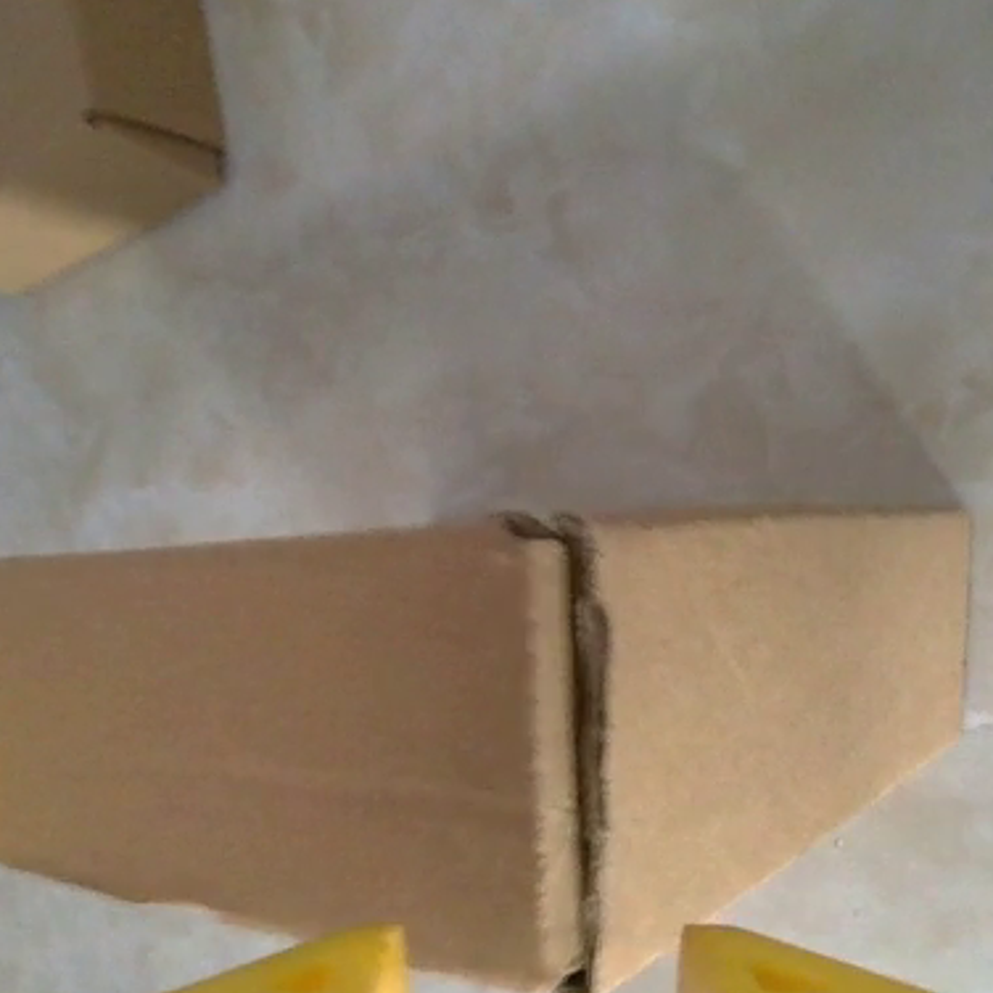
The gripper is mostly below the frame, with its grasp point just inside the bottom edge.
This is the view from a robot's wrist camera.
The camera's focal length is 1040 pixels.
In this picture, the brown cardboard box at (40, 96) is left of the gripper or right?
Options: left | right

left

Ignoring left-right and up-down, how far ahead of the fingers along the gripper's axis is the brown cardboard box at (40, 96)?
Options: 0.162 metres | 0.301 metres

0.301 metres

